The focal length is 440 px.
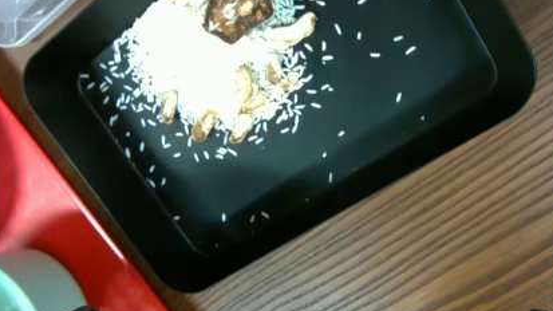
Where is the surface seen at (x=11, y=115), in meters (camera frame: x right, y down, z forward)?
(-0.190, -0.028, 0.328)

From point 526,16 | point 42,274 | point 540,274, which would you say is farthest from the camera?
point 42,274

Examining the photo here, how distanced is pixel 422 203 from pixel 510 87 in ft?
0.304

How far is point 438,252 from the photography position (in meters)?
0.294

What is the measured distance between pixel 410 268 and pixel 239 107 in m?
0.165

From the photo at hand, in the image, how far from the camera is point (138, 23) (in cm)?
30.2

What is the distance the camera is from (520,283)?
0.939 ft

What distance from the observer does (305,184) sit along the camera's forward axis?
0.301m

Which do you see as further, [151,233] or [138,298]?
[138,298]

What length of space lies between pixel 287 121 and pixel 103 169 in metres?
0.131

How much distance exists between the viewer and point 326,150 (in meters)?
0.293

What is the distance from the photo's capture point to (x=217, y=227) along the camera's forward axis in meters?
0.325

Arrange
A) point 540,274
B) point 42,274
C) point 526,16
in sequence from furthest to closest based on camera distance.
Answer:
point 42,274 > point 540,274 > point 526,16

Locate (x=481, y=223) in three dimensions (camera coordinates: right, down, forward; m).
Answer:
(0.139, 0.046, 0.283)

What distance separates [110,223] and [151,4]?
0.542 ft

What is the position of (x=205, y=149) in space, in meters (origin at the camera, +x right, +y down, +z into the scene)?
(-0.049, -0.004, 0.312)

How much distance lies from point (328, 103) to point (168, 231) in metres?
0.150

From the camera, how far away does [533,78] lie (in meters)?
0.218

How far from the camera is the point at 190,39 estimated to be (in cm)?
29.3

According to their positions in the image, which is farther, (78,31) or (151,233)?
(151,233)

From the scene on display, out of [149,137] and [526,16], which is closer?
[526,16]

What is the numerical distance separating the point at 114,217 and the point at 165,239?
4.1 cm

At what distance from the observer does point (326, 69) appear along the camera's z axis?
0.280 meters
